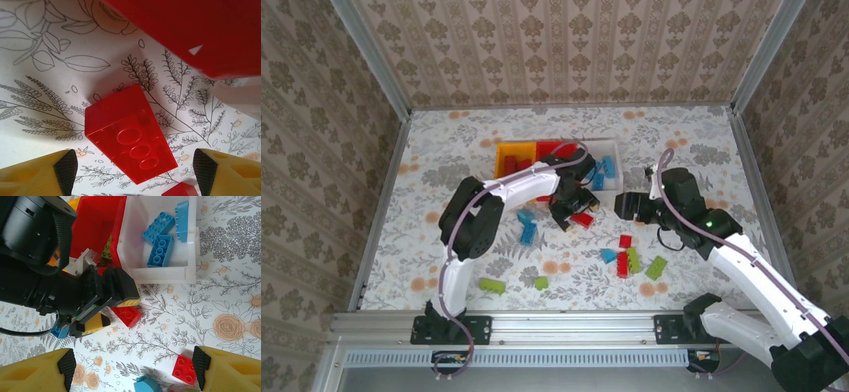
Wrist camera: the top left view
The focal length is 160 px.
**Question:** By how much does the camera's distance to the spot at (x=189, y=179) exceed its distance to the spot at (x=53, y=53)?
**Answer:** ~0.114 metres

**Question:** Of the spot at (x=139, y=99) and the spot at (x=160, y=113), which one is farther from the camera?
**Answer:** The spot at (x=160, y=113)

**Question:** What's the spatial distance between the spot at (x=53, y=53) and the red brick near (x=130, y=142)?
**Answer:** ~0.055 metres

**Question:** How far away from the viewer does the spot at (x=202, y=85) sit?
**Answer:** ~0.100 metres

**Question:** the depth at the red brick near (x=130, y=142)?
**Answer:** ~0.082 metres

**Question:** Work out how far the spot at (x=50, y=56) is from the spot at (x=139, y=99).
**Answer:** ~0.044 metres

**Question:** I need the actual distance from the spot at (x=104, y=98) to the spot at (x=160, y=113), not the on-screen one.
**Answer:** ~0.040 metres

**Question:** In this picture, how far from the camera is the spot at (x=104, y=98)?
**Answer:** ~0.088 metres

